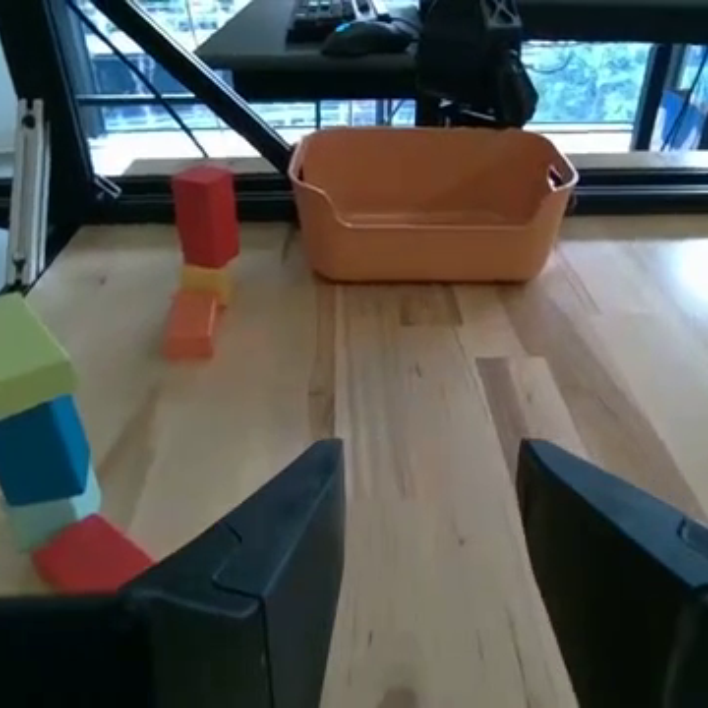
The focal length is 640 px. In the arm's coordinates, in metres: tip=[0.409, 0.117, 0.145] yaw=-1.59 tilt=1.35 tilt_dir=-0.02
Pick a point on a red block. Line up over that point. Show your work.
Red block: pixel (207, 227)
Where the gripper would land: below the picture
Offset right in the picture ≈ -0.127 m
Offset up in the picture ≈ 0.322 m
Picture right, in the arm's axes = (cos(yaw), sin(yaw)) = (cos(-1.59), sin(-1.59)) = (-0.019, -1.000)
Picture up, in the arm's axes = (-sin(yaw), cos(yaw)) = (1.000, -0.019)
Move = offset right × picture right + offset up × picture up = -0.127 × (-0.019, -1.000) + 0.322 × (1.000, -0.019) = (0.324, 0.121) m
Target = tip + move = (0.409, 0.117) + (0.324, 0.121) = (0.733, 0.238) m
Distance to move = √(0.324² + 0.121²) = 0.346 m
Already lined up (within 0.02 m)? 0.346 ≥ 0.02, so no
